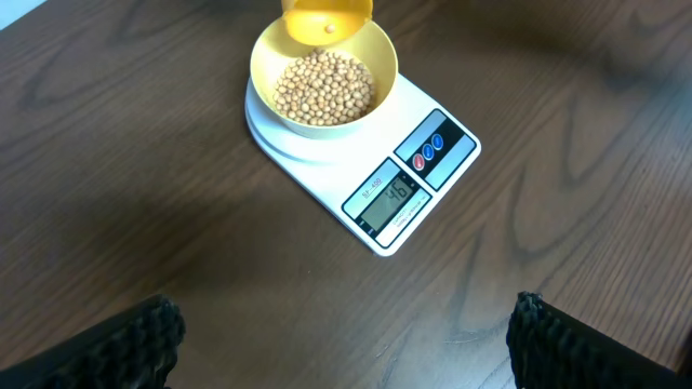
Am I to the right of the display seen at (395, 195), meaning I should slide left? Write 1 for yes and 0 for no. 0
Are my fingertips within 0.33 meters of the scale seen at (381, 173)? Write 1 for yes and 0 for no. 1
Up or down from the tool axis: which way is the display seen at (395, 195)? It's down.
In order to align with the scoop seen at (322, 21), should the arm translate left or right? Left.
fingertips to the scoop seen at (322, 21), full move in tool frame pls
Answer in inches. The hand-frame displacement from the fingertips to the scoop seen at (322, 21) is 0.7 inches to the left, 2.9 inches up and 8.8 inches forward.
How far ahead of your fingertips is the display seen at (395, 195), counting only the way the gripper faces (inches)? The display seen at (395, 195) is 8.4 inches ahead.
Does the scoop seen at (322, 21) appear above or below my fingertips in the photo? The scoop seen at (322, 21) appears above the fingertips in the photo.
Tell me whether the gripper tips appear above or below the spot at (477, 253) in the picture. In the picture, the gripper tips are below the spot at (477, 253).
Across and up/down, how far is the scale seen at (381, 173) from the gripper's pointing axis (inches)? Shift 1.2 inches to the right and 2.0 inches down.
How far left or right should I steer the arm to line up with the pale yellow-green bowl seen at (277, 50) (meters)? About 0.062 meters to the left, I think.
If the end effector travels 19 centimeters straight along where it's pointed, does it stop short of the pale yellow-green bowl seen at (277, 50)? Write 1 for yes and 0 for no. 1
